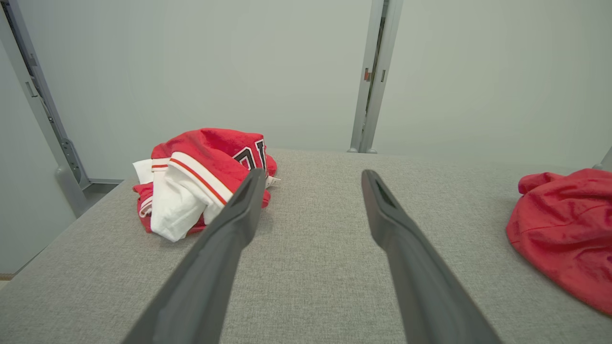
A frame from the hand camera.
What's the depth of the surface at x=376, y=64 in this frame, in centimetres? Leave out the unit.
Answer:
67.7
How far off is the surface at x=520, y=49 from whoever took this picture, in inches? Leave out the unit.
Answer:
25.5
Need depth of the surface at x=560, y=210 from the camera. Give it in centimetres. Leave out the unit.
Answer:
23.2
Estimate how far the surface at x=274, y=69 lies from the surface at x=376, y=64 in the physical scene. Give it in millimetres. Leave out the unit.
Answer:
300
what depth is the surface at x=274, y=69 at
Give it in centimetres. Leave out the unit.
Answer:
67.5
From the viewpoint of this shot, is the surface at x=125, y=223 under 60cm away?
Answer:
Yes.
